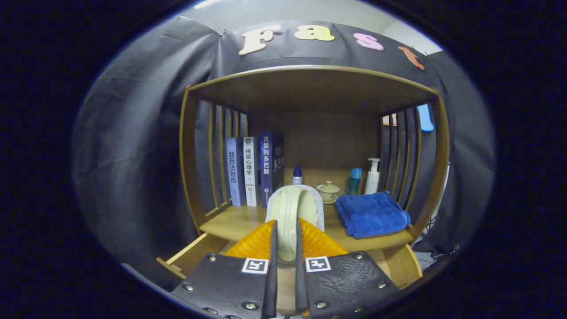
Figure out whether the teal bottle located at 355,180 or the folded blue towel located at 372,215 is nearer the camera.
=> the folded blue towel
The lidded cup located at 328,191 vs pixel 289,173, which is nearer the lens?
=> the lidded cup located at 328,191
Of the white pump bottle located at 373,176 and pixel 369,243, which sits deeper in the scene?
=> the white pump bottle located at 373,176
